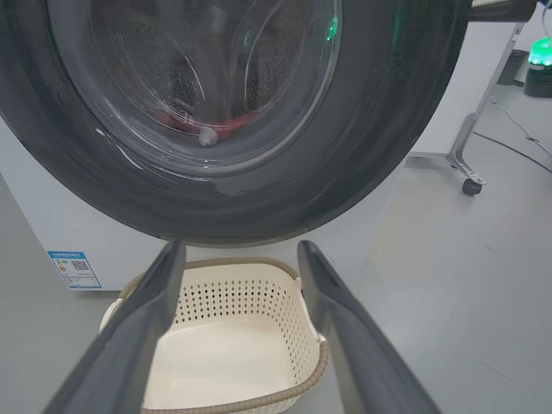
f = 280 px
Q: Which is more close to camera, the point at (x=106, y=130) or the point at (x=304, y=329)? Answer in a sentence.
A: The point at (x=106, y=130) is the nearer one.
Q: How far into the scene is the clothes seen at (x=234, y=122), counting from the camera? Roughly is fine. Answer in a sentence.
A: It's roughly 429 mm from the lens.
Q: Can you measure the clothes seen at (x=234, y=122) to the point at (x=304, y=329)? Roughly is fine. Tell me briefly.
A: Somewhere around 332 mm.
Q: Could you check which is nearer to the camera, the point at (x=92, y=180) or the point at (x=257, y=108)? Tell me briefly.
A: The point at (x=92, y=180), I think.
